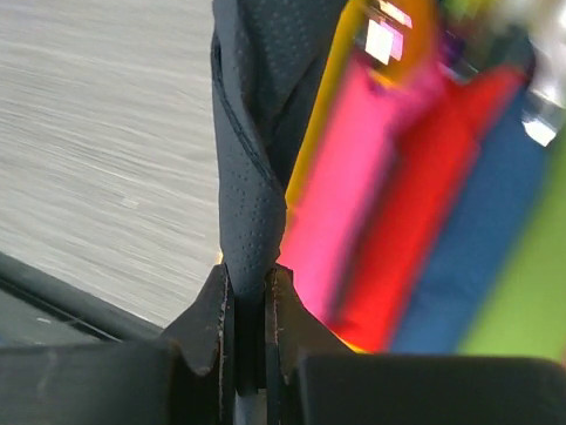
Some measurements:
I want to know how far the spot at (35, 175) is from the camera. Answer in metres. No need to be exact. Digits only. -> 0.41
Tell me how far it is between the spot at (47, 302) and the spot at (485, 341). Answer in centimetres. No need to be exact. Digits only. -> 39
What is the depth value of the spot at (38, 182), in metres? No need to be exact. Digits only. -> 0.41
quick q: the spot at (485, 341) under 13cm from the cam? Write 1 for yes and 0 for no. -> 0
